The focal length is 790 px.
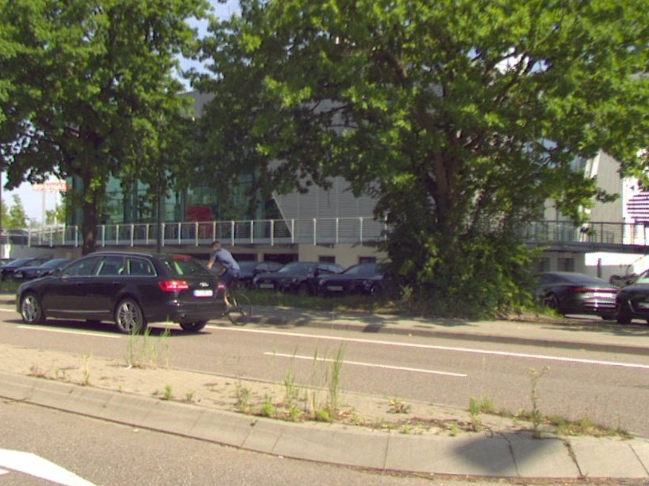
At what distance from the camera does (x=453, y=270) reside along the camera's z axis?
19.8m

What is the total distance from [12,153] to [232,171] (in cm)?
1143

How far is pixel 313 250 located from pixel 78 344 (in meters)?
32.2

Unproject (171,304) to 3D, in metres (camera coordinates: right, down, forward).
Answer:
(-2.57, 1.00, 13.15)

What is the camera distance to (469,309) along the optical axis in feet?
61.0

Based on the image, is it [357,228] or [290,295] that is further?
[357,228]

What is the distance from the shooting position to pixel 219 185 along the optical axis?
786 inches

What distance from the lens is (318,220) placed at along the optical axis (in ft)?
143

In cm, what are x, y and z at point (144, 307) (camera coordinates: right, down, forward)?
(-308, 108, 1336)

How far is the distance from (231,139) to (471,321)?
310 inches

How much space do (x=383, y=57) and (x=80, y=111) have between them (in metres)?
9.95

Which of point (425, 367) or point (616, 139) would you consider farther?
point (616, 139)

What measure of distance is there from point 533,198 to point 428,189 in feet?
8.63

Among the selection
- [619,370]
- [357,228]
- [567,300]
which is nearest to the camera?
[619,370]

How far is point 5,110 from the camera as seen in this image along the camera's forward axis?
896 inches

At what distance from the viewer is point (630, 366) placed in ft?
39.2

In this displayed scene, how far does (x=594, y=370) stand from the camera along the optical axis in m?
11.3

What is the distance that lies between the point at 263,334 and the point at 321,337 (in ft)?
3.82

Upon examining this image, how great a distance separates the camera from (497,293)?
19699 mm

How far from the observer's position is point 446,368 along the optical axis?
10651mm

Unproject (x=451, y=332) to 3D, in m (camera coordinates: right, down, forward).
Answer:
(2.38, 1.68, 15.90)

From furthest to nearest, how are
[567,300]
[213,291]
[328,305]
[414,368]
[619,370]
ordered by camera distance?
[567,300]
[328,305]
[213,291]
[619,370]
[414,368]

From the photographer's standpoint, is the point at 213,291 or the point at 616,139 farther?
the point at 616,139
